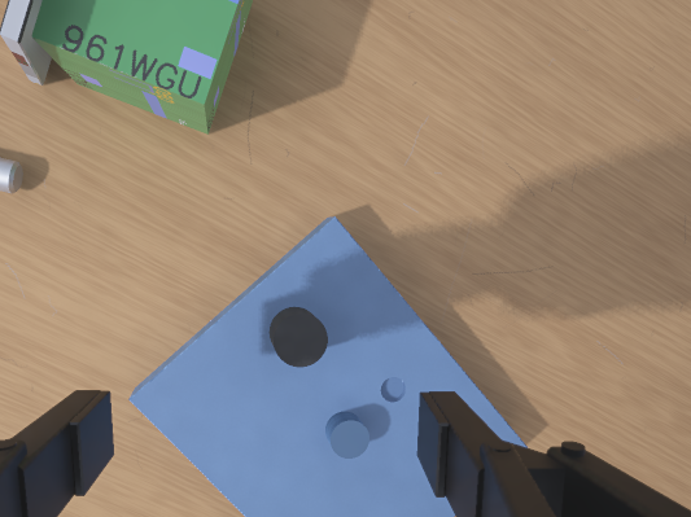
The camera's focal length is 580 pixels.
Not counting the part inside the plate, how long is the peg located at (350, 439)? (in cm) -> 1.2
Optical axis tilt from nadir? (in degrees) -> 12
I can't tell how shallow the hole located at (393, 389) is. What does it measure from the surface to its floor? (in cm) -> 0.3
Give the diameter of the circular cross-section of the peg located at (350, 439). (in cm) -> 1.6
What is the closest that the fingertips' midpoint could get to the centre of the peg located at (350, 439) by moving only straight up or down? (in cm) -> 4.5
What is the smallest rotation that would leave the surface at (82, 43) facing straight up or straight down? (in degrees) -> 0
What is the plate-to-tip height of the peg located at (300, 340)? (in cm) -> 1.9
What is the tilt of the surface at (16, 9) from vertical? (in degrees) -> 79
